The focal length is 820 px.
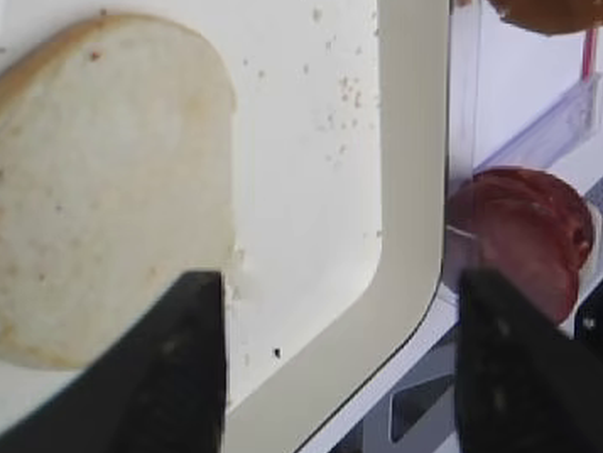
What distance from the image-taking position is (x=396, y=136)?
1.000 ft

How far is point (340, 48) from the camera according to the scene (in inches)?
10.63

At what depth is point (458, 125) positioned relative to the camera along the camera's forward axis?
297mm

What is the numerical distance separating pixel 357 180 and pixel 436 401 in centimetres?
25.4

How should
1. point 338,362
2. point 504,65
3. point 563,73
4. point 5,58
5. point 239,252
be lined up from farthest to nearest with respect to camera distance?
point 563,73 → point 504,65 → point 338,362 → point 239,252 → point 5,58

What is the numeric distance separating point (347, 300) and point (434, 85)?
0.095 metres

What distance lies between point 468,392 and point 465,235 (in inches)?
8.83

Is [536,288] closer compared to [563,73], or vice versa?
[536,288]

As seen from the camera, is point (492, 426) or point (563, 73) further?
point (563, 73)

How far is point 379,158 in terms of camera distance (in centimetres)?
31.3

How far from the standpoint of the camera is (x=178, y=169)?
9.18 inches

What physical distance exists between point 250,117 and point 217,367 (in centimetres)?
14.4

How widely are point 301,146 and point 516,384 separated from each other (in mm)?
188

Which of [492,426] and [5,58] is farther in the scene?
[5,58]

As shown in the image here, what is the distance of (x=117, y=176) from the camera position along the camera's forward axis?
0.217 metres

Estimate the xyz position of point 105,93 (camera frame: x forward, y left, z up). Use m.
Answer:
(0.204, 0.048, 0.033)

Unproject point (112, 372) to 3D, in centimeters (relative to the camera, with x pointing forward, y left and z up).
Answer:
(9.1, 2.0, -1.5)

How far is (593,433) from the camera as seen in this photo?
2.98 inches

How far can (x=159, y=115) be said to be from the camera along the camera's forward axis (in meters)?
0.220

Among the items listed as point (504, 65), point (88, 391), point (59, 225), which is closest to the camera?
point (88, 391)

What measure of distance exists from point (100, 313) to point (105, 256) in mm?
17

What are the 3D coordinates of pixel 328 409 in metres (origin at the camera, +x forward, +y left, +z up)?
(0.303, -0.010, -0.065)

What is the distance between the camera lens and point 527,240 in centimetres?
31.9
